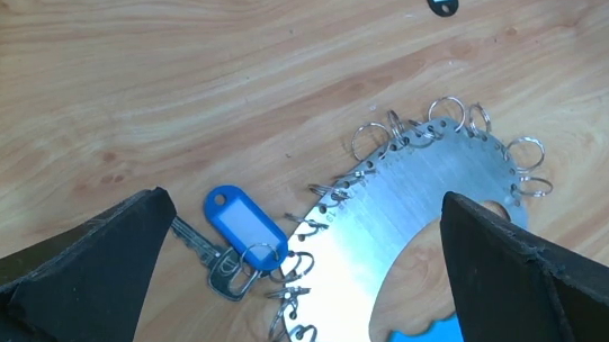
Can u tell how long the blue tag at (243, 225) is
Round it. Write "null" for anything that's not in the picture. 5 cm
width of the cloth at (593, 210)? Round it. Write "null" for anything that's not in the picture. null
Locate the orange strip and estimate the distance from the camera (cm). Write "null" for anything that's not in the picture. null
